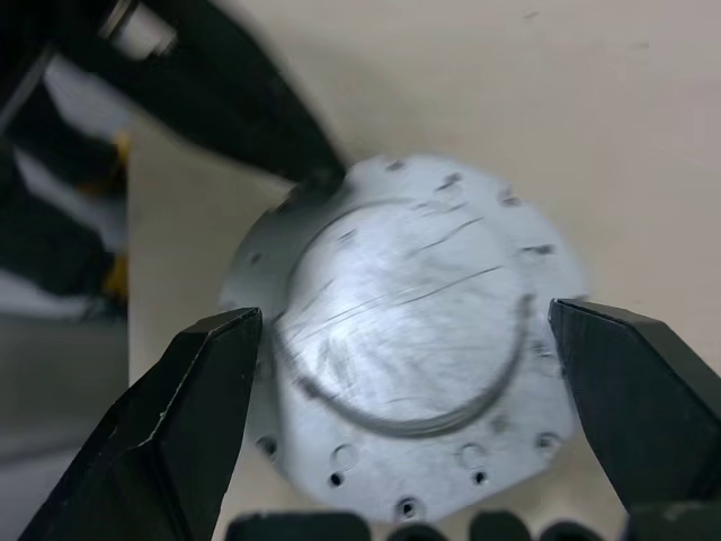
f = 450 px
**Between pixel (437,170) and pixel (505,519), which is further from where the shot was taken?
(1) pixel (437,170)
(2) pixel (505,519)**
(1)

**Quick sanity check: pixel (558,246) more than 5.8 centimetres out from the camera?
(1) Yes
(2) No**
(1)

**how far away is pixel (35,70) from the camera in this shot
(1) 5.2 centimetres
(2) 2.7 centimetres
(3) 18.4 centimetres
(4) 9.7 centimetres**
(4)

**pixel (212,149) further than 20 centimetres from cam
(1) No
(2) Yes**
(1)

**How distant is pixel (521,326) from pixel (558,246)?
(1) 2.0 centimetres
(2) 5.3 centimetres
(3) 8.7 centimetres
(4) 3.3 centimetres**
(1)

